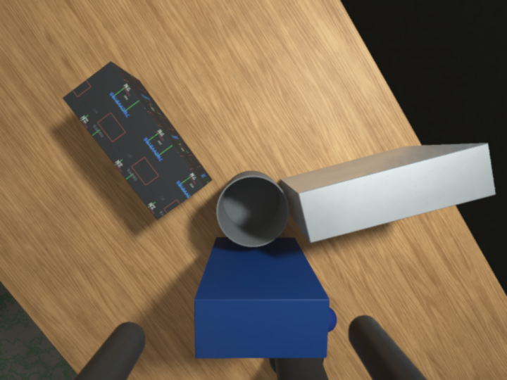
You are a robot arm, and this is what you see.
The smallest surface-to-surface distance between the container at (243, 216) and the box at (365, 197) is 0.6 centimeters.
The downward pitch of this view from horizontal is 82°.
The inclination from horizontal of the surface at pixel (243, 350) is 0°.
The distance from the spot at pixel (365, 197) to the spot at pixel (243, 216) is 19.9 centimeters.
